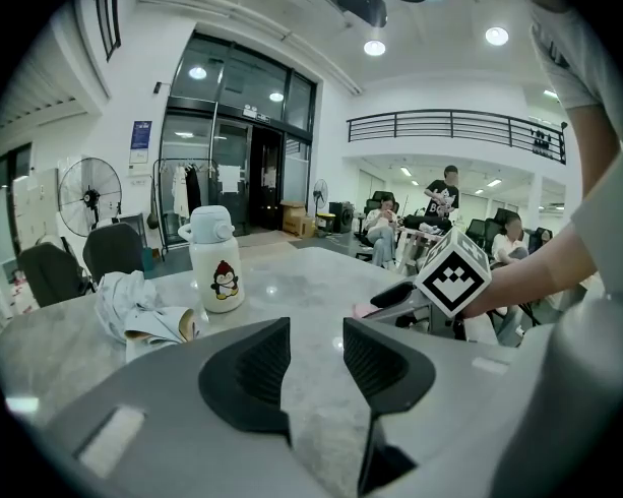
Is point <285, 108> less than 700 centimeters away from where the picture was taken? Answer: Yes
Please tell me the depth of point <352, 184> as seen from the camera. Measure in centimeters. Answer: I'd say 512.7 centimeters.
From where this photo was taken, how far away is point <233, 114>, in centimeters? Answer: Its depth is about 219.3 centimeters.
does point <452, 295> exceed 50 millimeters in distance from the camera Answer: Yes
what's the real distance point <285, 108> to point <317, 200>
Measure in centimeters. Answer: About 256.1 centimeters, straight-line.
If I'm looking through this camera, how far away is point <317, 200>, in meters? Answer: About 3.969 meters from the camera.
